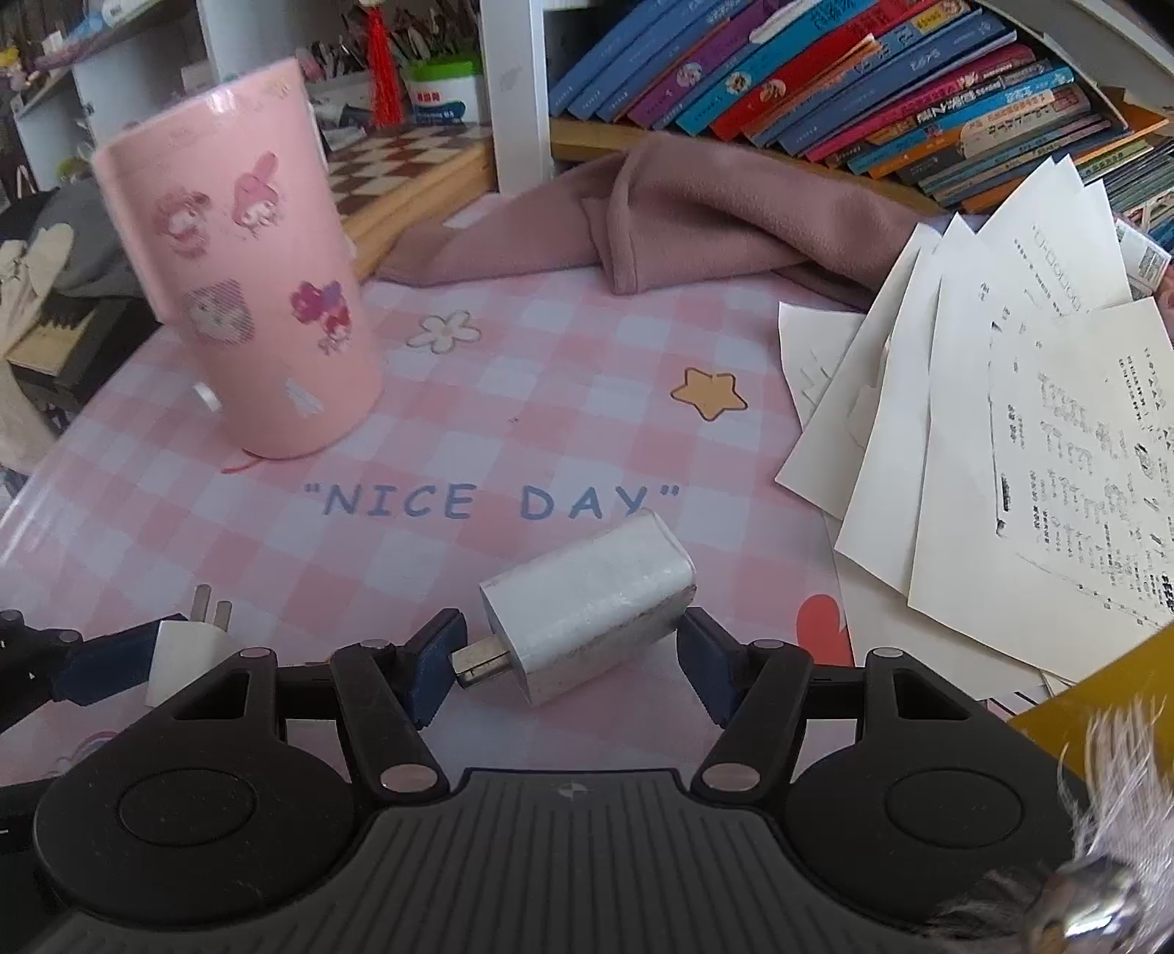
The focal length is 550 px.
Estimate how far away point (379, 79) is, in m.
0.354
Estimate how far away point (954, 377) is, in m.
0.226
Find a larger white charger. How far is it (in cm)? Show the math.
Pixel: (595, 605)
Opposite edges: (456, 670), (688, 556)
Size in the image = √((688 − 456)² + (670 − 556)²) = 258 px
Real size ≈ 5.8 cm
Depth = focal length × real size / size in the image = 550 × 5.8 / 258 = 12.4 cm
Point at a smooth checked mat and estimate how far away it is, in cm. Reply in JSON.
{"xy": [513, 409], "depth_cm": 24.3}
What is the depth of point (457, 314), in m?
0.289
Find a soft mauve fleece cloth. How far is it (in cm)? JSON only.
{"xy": [660, 213], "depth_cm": 30.1}
